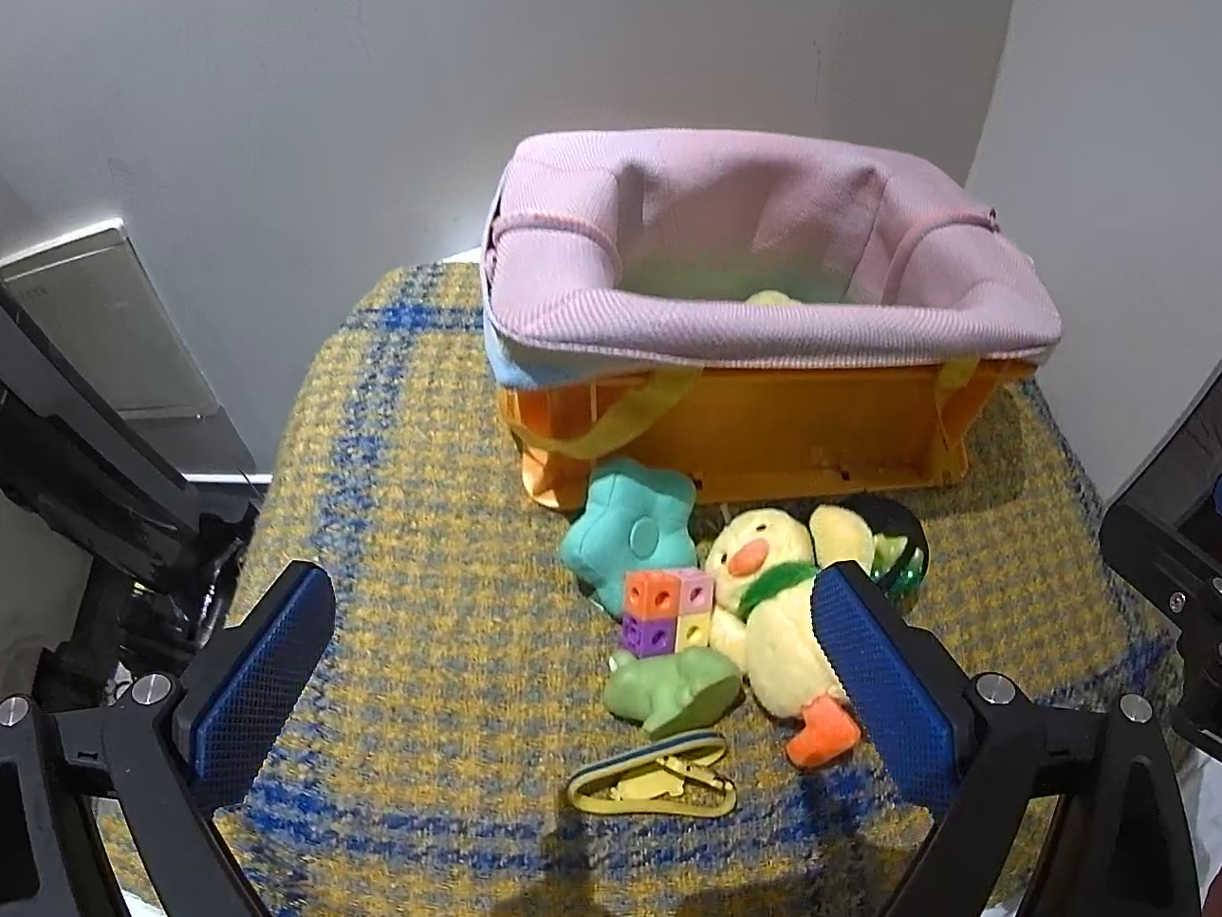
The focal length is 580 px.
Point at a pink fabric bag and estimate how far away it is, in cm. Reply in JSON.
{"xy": [769, 336], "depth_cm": 22.3}
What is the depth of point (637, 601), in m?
0.265
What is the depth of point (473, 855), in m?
0.202
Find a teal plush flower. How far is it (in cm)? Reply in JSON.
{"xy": [627, 532], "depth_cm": 27.7}
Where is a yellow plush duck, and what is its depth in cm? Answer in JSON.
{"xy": [769, 612], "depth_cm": 24.1}
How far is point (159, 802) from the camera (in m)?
0.042
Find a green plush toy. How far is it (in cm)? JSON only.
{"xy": [675, 693], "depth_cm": 22.1}
